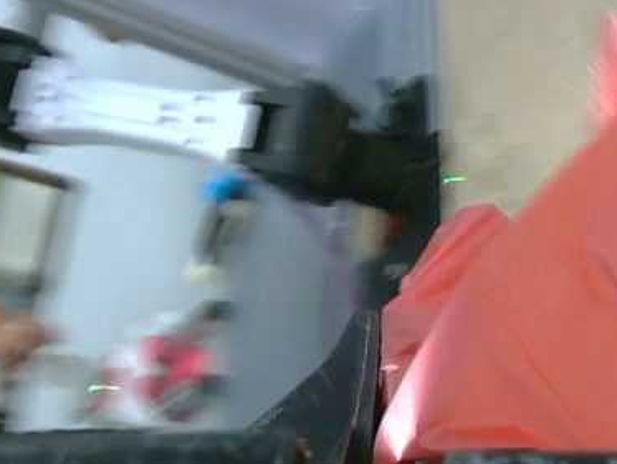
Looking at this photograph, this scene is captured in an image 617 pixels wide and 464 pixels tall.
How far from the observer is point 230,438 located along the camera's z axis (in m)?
0.03

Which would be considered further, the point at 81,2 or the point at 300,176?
the point at 81,2

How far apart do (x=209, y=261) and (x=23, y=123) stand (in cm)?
44.5

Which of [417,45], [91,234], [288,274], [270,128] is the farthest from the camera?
[91,234]

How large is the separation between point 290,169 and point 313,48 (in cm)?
42.0

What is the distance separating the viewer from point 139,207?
149.3 cm

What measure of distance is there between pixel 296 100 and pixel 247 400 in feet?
1.38

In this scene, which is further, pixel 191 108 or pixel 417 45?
pixel 417 45

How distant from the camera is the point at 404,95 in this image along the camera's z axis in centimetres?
59.8

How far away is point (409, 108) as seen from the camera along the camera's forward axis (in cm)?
58.8

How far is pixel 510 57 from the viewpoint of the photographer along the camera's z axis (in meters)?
0.49

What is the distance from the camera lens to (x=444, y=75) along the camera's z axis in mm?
571

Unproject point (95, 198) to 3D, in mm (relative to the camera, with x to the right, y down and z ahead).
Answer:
(-505, -80, 1629)

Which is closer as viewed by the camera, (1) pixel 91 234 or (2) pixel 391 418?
(2) pixel 391 418

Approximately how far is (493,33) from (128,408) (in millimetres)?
746

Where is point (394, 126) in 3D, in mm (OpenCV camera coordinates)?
(80, -97, 598)

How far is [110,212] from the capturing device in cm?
156.2

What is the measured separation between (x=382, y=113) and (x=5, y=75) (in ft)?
1.04

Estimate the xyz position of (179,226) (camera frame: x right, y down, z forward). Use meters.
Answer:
(-0.259, -0.011, 1.373)

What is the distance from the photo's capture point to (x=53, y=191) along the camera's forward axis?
1753mm

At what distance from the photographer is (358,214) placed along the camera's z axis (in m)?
0.64

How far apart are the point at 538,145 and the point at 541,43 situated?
8.0 cm

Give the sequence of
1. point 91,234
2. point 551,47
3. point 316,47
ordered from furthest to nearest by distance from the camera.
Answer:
point 91,234
point 316,47
point 551,47
